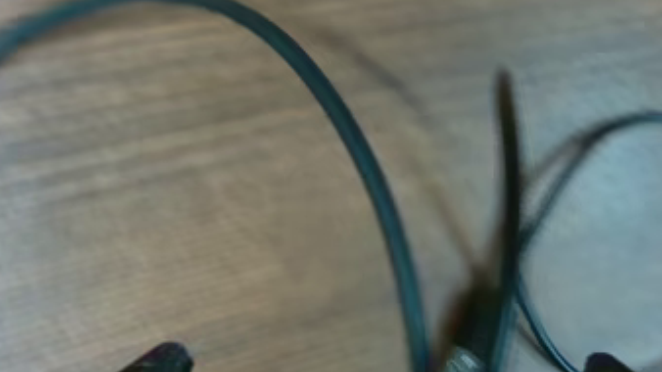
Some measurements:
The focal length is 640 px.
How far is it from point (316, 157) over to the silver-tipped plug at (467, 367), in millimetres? Roughly 79 mm.
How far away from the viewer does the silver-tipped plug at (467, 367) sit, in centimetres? It's about 19.2 cm away.
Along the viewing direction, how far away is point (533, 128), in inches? It's roughly 7.6 in from the lens.
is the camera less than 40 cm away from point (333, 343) yes
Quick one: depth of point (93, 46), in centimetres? 16.5 cm.
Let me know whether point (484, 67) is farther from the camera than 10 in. no
